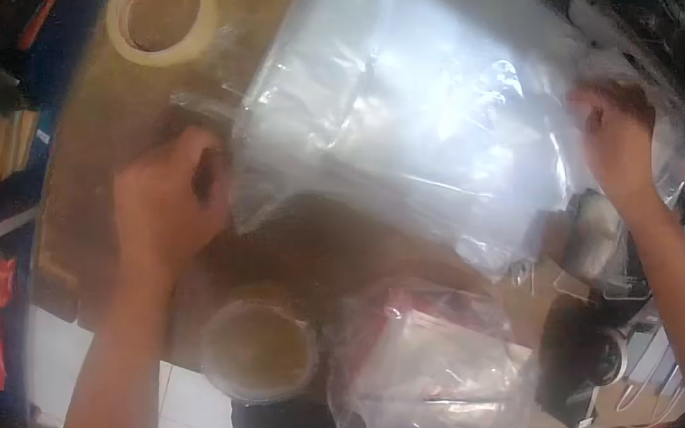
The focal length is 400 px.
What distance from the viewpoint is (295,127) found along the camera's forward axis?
335 millimetres

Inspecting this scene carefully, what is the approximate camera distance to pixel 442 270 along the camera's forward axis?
1.346ft

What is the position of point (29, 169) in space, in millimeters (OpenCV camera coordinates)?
(-323, -42, 313)

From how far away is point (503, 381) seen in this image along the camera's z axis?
382 mm

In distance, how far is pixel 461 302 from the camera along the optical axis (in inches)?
14.26

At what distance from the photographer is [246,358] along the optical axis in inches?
11.15

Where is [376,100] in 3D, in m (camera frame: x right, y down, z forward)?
(0.031, -0.103, 0.351)

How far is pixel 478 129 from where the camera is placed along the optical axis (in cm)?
37.7

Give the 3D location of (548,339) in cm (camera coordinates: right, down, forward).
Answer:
(29.0, 18.1, 49.0)

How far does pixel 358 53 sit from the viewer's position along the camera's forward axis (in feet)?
1.104

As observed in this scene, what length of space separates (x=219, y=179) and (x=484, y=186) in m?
0.258

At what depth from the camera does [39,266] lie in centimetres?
32.6

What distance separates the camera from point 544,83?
0.369 meters
